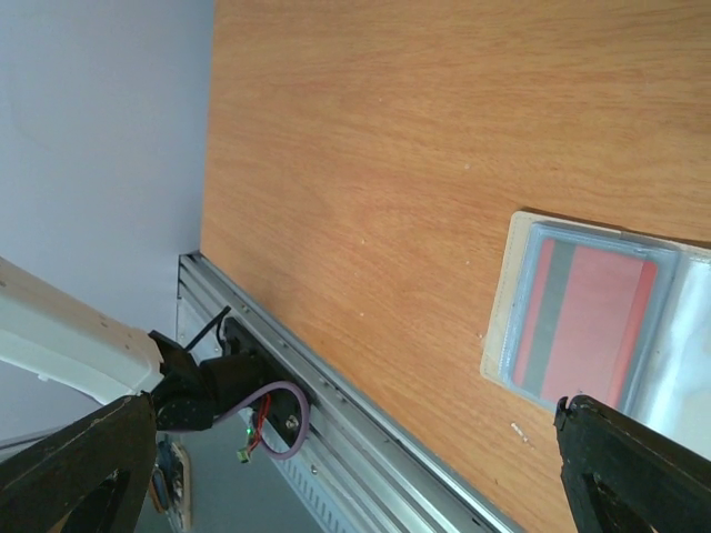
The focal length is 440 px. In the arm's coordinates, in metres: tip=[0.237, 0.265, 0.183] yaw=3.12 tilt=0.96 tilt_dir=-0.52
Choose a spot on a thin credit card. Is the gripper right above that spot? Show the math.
Thin credit card: pixel (591, 293)
Spot straight below the gripper: (640, 327)
Error right in the picture ~ -0.021 m
Error up in the picture ~ 0.015 m
Picture right, in the arm's axes = (cos(yaw), sin(yaw)) = (cos(3.12), sin(3.12)) = (-1.000, 0.022)
Picture up, in the arm's axes = (-sin(yaw), cos(yaw)) = (-0.022, -1.000)
Move = error right * picture right + error up * picture up = -0.021 * (-1.000, 0.022) + 0.015 * (-0.022, -1.000) = (0.021, -0.015) m
Target = tip + move = (0.237, 0.265) + (0.021, -0.015) = (0.258, 0.250) m
Distance to move = sqrt(0.021**2 + (-0.015)**2) = 0.026 m
Lined up (within 0.02 m)? 0.026 >= 0.02, so no
